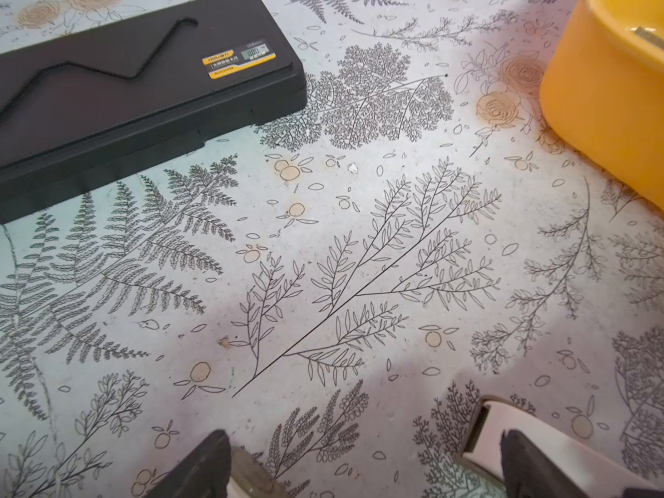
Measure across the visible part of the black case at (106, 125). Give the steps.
Physical size ≈ 8.8 cm
Edges: (78, 33), (122, 177)
Size in pixels = √((122 - 78)² + (177 - 33)²) = 151 px
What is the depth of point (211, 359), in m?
0.145
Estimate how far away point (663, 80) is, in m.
0.138
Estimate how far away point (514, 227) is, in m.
0.177
